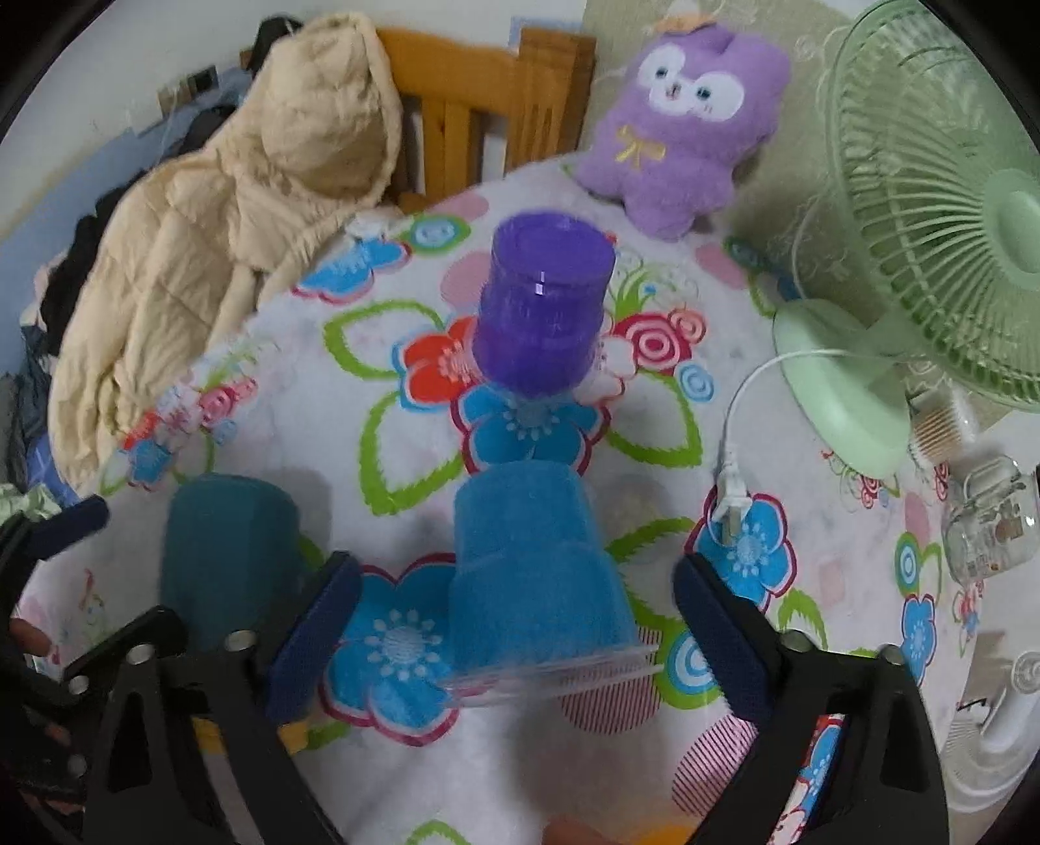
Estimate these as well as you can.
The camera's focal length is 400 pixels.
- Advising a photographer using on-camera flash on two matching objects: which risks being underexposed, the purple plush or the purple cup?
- The purple plush
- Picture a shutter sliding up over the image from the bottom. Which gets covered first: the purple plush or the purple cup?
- The purple cup
